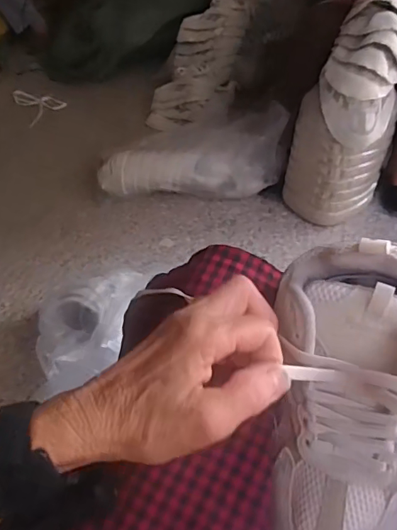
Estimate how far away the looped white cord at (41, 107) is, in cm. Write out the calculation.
Endpoints: (29, 125), (67, 103)
Actual span ≈ 16.3 cm
Span in pixels = √((67 - 29)² + (125 - 103)²) = 44 px
Focal length ≈ 490 px
Depth = focal length · actual span / span in pixels = 490 · 16.3 / 44 = 181.5 cm
